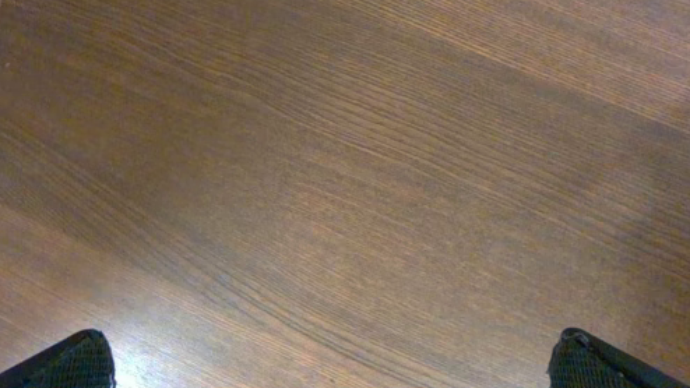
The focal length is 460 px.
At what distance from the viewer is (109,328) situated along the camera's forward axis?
0.397m

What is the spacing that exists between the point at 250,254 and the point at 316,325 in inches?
3.20

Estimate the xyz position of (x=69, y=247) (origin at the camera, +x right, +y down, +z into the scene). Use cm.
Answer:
(-24.9, 4.9, 40.2)

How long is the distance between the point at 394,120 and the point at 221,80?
6.02 inches

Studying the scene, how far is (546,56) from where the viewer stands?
36.0 cm

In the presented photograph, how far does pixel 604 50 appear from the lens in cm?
35.6

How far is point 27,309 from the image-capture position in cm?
40.6

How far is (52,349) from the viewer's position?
0.080 metres

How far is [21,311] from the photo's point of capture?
1.335 ft

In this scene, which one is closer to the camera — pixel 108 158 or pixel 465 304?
pixel 465 304

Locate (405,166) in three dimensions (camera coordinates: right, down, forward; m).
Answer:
(0.049, -0.022, 0.371)

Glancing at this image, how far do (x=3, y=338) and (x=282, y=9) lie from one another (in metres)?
0.393

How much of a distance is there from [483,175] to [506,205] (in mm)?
30

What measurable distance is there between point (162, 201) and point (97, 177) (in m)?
0.067

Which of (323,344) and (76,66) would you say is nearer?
(323,344)

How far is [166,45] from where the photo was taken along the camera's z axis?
395 mm

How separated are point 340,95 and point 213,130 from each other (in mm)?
114

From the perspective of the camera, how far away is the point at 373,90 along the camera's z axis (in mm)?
375

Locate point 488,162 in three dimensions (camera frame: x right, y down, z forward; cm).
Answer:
(11.4, -2.5, 36.4)

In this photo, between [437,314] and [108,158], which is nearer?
[437,314]

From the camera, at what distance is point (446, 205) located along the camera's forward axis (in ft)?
1.204
